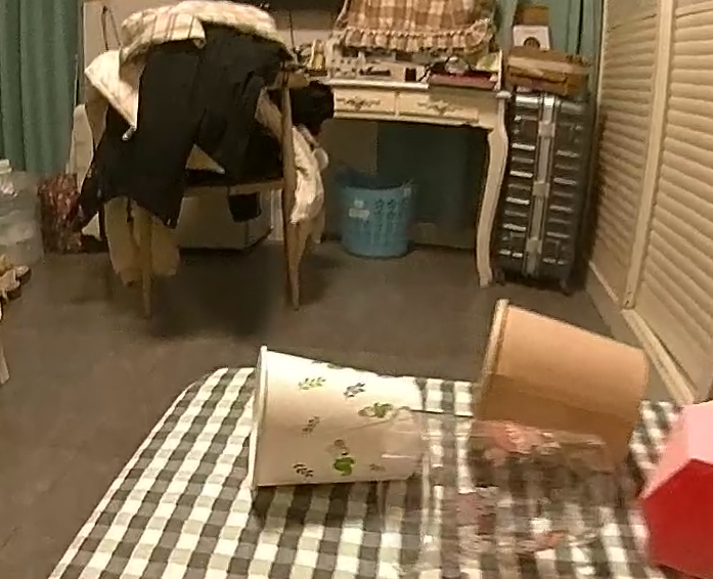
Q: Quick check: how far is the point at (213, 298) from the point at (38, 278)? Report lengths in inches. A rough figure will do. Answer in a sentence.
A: The vector from the point at (213, 298) to the point at (38, 278) has a length of 31 in.
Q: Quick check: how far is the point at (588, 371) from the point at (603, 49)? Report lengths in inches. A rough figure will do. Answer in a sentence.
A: The vector from the point at (588, 371) to the point at (603, 49) has a length of 92 in.
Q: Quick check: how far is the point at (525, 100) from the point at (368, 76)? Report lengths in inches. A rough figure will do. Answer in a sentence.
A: The vector from the point at (525, 100) to the point at (368, 76) has a length of 21 in.
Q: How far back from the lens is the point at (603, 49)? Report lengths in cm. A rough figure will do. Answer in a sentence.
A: The camera sees the point at (603, 49) at a depth of 223 cm.
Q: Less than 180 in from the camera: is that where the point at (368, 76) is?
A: Yes
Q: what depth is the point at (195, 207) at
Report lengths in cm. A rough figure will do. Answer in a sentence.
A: The camera sees the point at (195, 207) at a depth of 224 cm.
